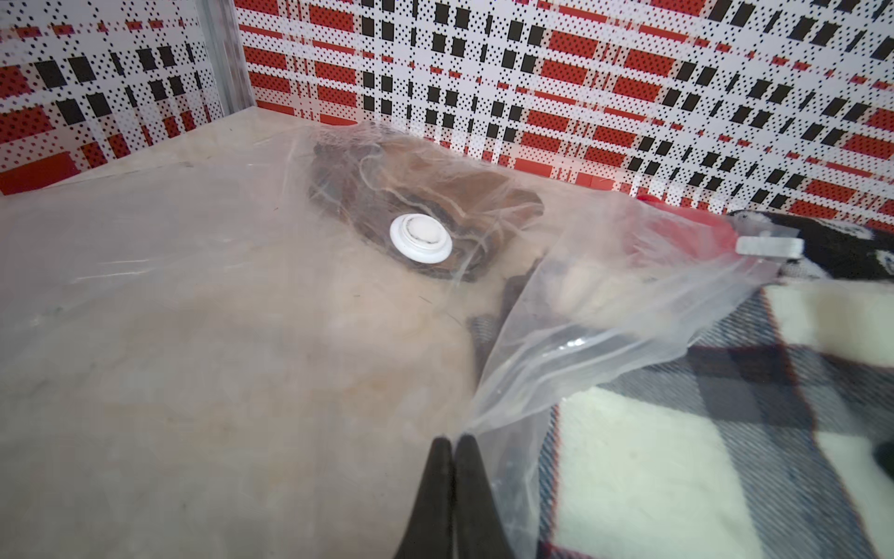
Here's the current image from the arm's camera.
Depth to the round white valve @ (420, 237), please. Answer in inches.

12.0 inches

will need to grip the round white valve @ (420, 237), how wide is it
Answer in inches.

2.6 inches

